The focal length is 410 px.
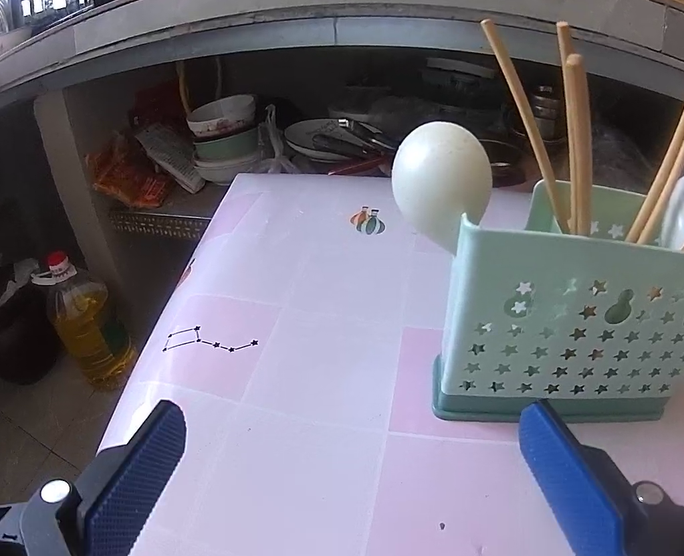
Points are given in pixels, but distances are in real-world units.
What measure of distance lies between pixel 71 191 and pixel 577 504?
970 millimetres

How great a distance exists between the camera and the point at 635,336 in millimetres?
189

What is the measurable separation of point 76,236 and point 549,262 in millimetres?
985

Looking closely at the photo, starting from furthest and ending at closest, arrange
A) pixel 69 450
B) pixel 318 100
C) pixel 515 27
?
1. pixel 318 100
2. pixel 69 450
3. pixel 515 27

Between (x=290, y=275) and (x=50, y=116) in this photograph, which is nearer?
(x=290, y=275)

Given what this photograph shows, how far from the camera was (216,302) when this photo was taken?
1.145ft

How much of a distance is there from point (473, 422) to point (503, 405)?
0.023 metres

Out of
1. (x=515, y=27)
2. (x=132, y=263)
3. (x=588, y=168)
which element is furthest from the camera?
(x=132, y=263)

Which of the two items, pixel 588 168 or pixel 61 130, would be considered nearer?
pixel 588 168

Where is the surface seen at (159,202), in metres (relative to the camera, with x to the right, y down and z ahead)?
(-0.376, -0.158, 0.780)

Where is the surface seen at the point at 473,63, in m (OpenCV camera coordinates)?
(0.268, -0.444, 0.734)

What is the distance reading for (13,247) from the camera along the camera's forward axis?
0.948m

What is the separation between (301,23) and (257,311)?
0.357m

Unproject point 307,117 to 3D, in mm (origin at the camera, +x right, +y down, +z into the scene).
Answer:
(-95, -436, 1055)

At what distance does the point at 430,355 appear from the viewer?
296 millimetres

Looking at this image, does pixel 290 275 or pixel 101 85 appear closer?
pixel 290 275

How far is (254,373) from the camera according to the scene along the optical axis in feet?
0.945

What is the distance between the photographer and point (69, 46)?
47.8 cm

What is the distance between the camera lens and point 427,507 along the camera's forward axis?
8.05 inches

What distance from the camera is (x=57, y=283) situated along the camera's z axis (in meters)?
0.692

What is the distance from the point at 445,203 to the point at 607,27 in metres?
0.330

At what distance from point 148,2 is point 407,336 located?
530 millimetres

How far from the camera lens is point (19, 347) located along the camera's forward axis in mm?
764
